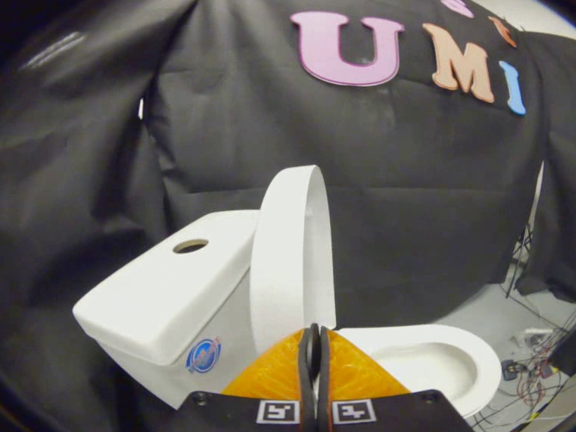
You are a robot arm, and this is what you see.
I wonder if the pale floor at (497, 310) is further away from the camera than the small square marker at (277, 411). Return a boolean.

true

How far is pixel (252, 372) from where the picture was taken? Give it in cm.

about 8.9 centimetres

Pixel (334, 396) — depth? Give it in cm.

about 6.7 centimetres

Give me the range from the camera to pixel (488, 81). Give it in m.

about 0.528 metres

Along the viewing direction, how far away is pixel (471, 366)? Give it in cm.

about 30.2 centimetres

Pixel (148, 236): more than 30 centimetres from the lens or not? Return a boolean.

true

